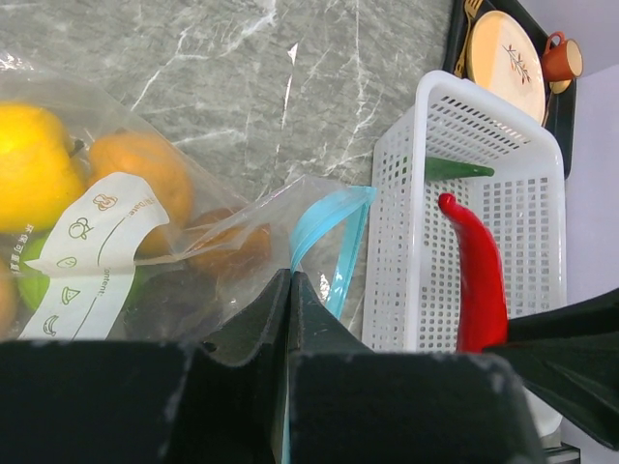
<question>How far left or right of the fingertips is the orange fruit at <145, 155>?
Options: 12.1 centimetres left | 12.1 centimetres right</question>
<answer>12.1 centimetres left</answer>
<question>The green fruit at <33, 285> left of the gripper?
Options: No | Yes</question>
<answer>Yes</answer>
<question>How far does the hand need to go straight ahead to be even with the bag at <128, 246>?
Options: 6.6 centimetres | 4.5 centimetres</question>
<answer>6.6 centimetres</answer>
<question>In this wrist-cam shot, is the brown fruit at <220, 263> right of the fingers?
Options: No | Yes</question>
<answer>No</answer>
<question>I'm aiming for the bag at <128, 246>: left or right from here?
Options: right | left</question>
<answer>left</answer>
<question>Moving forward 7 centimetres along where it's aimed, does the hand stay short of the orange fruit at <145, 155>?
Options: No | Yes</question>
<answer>Yes</answer>
